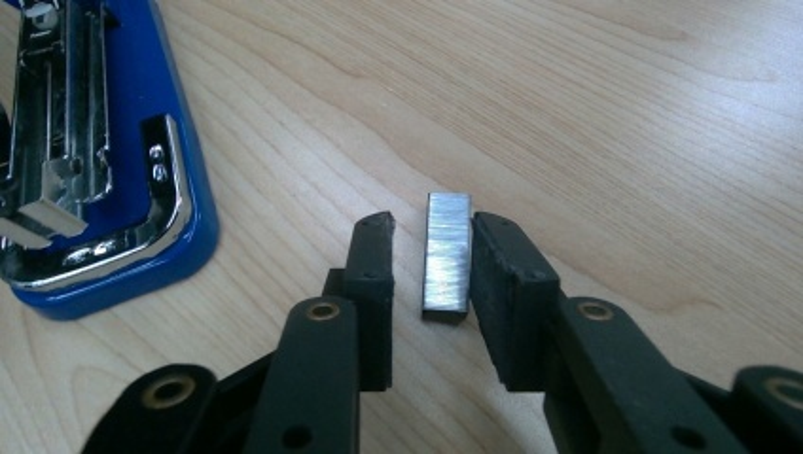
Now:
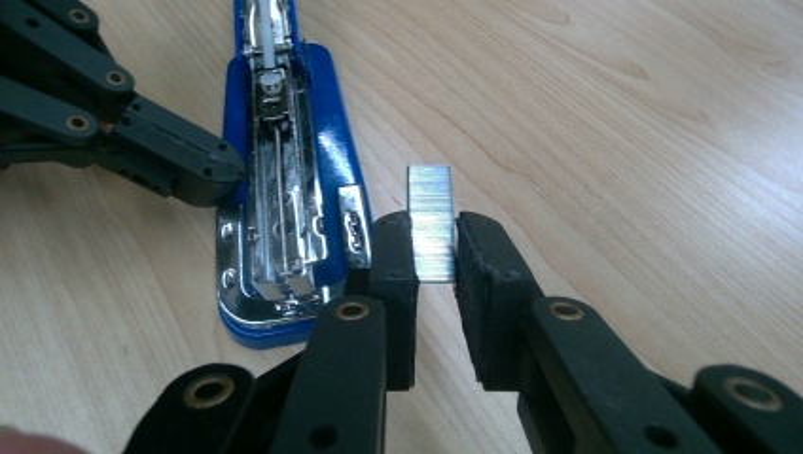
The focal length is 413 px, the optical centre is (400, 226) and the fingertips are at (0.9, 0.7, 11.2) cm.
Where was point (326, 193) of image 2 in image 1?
[120, 126]
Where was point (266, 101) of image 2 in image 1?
[35, 35]
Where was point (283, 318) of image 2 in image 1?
[73, 272]
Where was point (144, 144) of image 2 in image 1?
out of view
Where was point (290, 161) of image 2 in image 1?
[66, 95]
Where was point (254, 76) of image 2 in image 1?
[23, 10]
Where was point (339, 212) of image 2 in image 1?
[140, 147]
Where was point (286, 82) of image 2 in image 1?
[65, 14]
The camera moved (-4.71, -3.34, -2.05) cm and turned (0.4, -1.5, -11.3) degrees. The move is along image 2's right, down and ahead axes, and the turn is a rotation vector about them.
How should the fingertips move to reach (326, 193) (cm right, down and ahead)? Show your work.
Match in image 1: (120, 126)
Lens distortion: small
Corrected for the turn = (120, 126) rotated by (-0.4, 1.5, 11.3) degrees = (160, 80)
Disparity in x = 160 - 326 = -166 px
Pixels from centre = 160 - 400 = -240 px
Depth = (focal length * move right - pixels from centre * move ahead) / disparity = (413 * (-4.71) - (-240) * (-2.05)) / (-166) = (-1945.23 - 492) / (-166) = -2437.23 / (-166) = 14.7 cm
Right of the camera = (x - centre x) * depth / focal length = (326 - 400) * 14.7 / 413 = -2.6 cm
Down from the camera = (y - centre y) * depth / focal length = (193 - 226) * 14.7 / 413 = -1.2 cm
From the fingertips = (right, down, depth) - fingertips = (-2.6, -1.2, 14.7) - (0.9, 0.7, 11.2) = (-3.5, -1.9, 3.5) cm
Would closing now pinch that exact spot? no
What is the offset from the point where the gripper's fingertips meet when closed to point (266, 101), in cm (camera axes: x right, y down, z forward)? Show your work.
Match in image 1: (35, 35)
Lens distortion: small
Corrected for the turn = (35, 35) rotated by (-0.4, 1.5, 11.3) degrees = (98, -23)
Disparity in x = 98 - 266 = -168 px
Pixels from centre = 98 - 400 = -302 px
Depth = (focal length * move right - pixels from centre * move ahead) / disparity = (413 * (-4.71) - (-302) * (-2.05)) / (-168) = (-1945.23 - 619.1) / (-168) = -2564.33 / (-168) = 15.3 cm
Right of the camera = (x - centre x) * depth / focal length = (266 - 400) * 15.3 / 413 = -5.0 cm
Down from the camera = (y - centre y) * depth / focal length = (101 - 226) * 15.3 / 413 = -4.6 cm
From the fingertips = (right, down, depth) - fingertips = (-5.0, -4.6, 15.3) - (0.9, 0.7, 11.2) = (-5.9, -5.3, 4.1) cm
Would closing now pinch that exact spot? no
